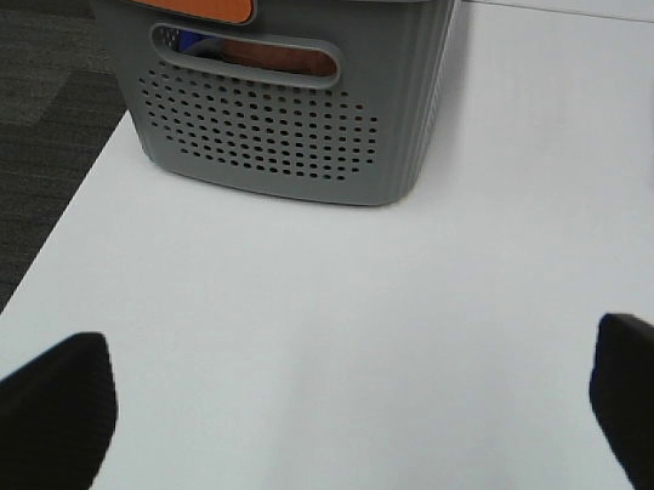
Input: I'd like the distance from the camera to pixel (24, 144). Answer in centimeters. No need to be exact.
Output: about 156 centimeters
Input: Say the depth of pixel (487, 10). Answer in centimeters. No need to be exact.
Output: about 63 centimeters
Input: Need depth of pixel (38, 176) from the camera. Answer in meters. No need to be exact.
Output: about 1.49 meters
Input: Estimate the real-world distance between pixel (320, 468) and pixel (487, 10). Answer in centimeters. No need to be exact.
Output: about 50 centimeters
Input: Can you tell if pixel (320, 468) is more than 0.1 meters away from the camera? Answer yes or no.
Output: yes
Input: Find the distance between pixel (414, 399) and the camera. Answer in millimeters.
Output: about 373 millimeters
